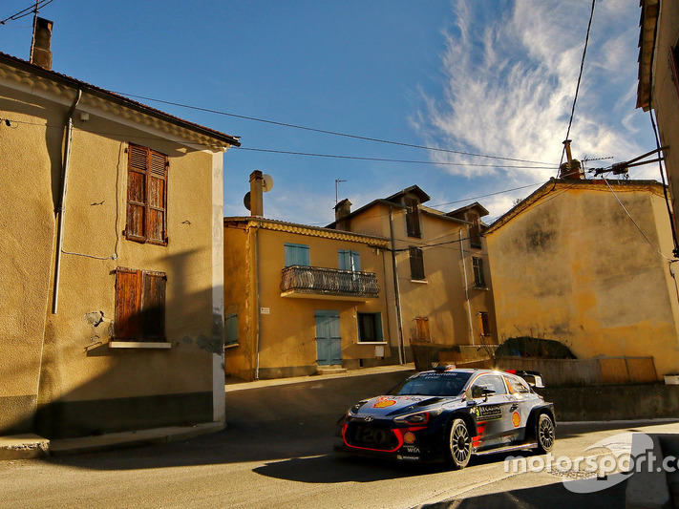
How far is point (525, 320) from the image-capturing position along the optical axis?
2212 cm

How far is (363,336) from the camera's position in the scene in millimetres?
27135

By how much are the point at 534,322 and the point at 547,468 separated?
596 inches

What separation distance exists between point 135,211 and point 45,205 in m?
2.09

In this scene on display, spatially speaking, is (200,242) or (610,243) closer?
(200,242)

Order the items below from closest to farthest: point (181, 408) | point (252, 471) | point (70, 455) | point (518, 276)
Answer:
point (252, 471), point (70, 455), point (181, 408), point (518, 276)

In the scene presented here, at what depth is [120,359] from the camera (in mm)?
11763

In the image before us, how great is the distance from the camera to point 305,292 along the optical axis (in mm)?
23992

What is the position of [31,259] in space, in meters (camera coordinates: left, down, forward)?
(6.22, 0.10, 10.64)

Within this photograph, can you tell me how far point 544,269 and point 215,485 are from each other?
18.4 m

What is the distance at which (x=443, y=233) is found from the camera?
106ft

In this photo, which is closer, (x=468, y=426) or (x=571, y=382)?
(x=468, y=426)

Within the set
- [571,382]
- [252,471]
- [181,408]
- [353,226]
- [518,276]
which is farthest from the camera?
[353,226]

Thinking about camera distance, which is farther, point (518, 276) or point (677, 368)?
point (518, 276)

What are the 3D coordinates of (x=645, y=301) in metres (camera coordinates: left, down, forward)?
(-10.94, 1.68, 18.41)

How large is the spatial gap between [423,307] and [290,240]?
29.7 ft

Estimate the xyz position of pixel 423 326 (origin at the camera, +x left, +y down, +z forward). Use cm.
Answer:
(-472, 402, 2911)

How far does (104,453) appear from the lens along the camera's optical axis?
9.65 meters

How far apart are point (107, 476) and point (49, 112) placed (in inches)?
323

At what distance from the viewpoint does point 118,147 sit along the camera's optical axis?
1274 centimetres

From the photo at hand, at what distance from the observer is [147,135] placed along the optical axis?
13.4 m

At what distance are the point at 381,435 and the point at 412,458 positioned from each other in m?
0.52

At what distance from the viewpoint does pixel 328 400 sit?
1609cm
